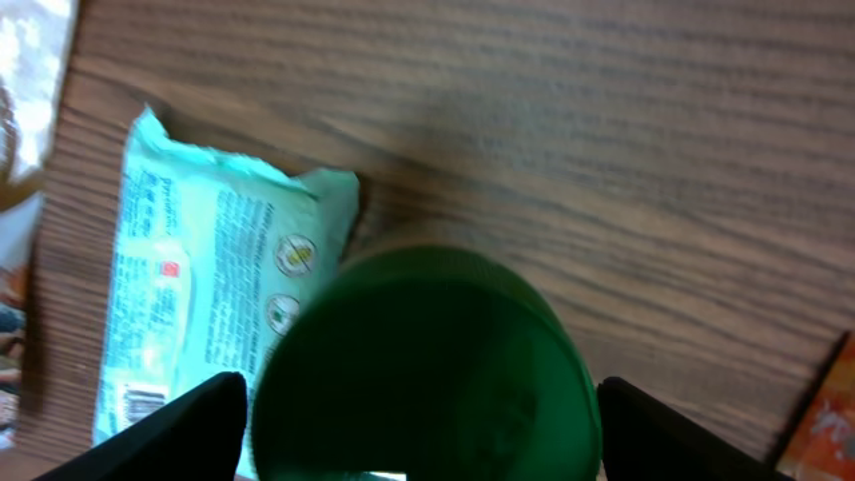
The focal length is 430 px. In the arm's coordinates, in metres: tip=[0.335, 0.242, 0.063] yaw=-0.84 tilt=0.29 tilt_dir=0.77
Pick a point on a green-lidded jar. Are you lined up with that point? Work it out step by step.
Green-lidded jar: at (425, 385)
Going straight down, the gripper lands at: (422, 397)
Error right in the picture: about 0.001 m
Error up in the picture: about 0.011 m
Picture right, in the arm's axes = (cos(yaw), sin(yaw)) = (cos(-0.84), sin(-0.84)) = (0.667, -0.745)
Picture up, in the arm's axes = (-sin(yaw), cos(yaw)) = (0.745, 0.667)
Move = error right * picture right + error up * picture up = 0.001 * (0.667, -0.745) + 0.011 * (0.745, 0.667) = (0.009, 0.007) m
Goal = tip + move = (0.335, 0.242) + (0.009, 0.007) = (0.344, 0.249) m
Length of the move = sqrt(0.009^2 + 0.007^2) = 0.011 m
Lined up (within 0.02 m)? 0.011 < 0.02, so yes
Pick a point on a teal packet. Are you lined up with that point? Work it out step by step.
Teal packet: at (233, 229)
Going straight down, the gripper lands at: (422, 397)
Error right in the picture: about -0.060 m
Error up in the picture: about 0.032 m
Picture right, in the arm's axes = (cos(yaw), sin(yaw)) = (cos(-0.84), sin(-0.84)) = (0.667, -0.745)
Picture up, in the arm's axes = (-sin(yaw), cos(yaw)) = (0.745, 0.667)
Move = error right * picture right + error up * picture up = -0.060 * (0.667, -0.745) + 0.032 * (0.745, 0.667) = (-0.016, 0.066) m
Goal = tip + move = (0.335, 0.242) + (-0.016, 0.066) = (0.319, 0.308) m
Length of the move = sqrt((-0.016)^2 + 0.066^2) = 0.068 m
Lined up (within 0.02 m)? 0.068 >= 0.02, so no
